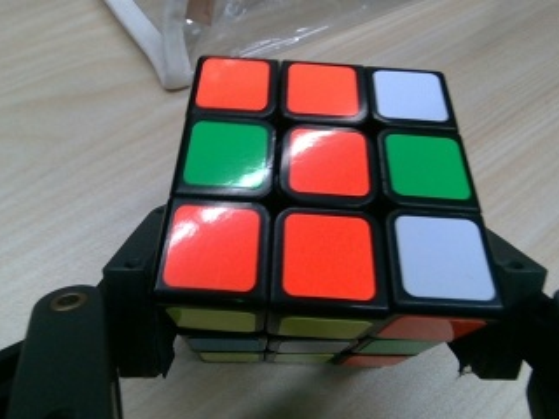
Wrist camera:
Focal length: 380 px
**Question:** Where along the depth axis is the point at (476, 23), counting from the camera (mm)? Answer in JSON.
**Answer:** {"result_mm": 199}

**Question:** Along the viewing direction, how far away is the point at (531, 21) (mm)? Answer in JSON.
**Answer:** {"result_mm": 205}

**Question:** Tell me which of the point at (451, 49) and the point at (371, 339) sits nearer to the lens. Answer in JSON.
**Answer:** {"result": "point at (371, 339)"}

